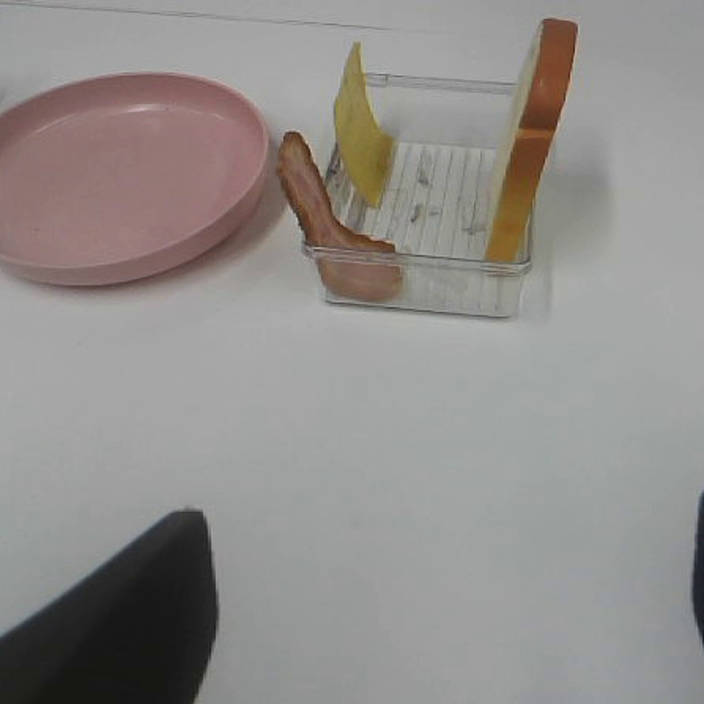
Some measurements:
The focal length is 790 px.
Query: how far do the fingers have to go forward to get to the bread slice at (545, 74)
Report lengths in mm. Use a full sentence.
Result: The axial distance from the jaws to the bread slice at (545, 74) is 324 millimetres.
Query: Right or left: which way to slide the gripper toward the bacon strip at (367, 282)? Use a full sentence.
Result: In the photo, the bacon strip at (367, 282) is found to the left of the gripper.
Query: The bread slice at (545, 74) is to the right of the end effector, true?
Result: yes
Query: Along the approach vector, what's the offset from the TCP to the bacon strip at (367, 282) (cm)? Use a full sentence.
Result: The forward offset of the bacon strip at (367, 282) from the gripper's fingertips along the approach axis is 34.6 centimetres.
